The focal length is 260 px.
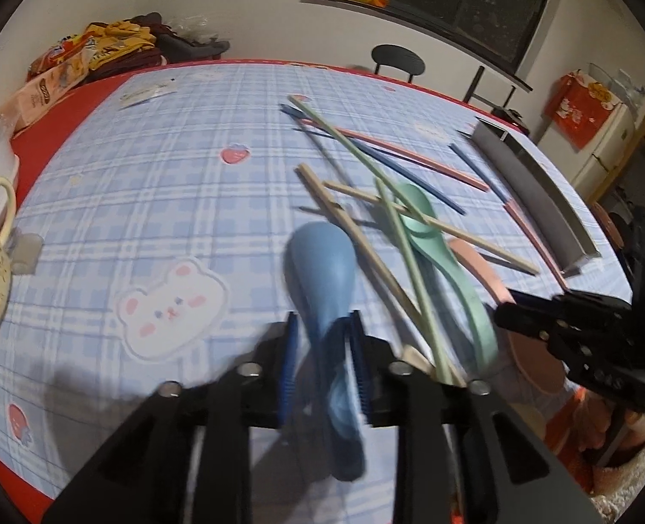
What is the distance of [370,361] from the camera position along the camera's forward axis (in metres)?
0.083

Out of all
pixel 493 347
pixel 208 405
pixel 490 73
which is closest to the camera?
pixel 208 405

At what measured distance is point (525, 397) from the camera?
0.419ft

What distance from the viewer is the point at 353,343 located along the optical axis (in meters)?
0.097

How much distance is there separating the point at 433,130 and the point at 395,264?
27.7 centimetres

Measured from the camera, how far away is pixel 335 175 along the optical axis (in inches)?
8.26

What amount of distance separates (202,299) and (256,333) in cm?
3.5

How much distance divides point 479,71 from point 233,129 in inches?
64.06

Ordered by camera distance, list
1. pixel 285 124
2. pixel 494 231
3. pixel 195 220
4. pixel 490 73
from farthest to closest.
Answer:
pixel 490 73 > pixel 285 124 > pixel 494 231 > pixel 195 220

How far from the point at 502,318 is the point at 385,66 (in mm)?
1322

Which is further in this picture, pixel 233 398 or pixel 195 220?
pixel 195 220

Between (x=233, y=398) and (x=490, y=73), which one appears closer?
(x=233, y=398)

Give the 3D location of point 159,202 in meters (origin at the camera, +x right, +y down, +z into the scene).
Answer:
(-0.117, -0.042, 0.159)

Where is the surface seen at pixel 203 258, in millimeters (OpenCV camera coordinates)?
(-70, -2, 143)

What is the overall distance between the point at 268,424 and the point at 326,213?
0.475 feet

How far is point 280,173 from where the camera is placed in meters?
0.197

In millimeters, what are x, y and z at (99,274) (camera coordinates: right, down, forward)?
(-138, 9, 119)

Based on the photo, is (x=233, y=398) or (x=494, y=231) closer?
(x=233, y=398)

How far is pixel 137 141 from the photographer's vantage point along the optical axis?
193 millimetres

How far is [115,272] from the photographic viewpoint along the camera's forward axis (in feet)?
0.405

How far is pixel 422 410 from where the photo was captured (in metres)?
0.059

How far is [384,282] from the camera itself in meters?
0.159

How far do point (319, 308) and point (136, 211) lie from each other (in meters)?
0.145
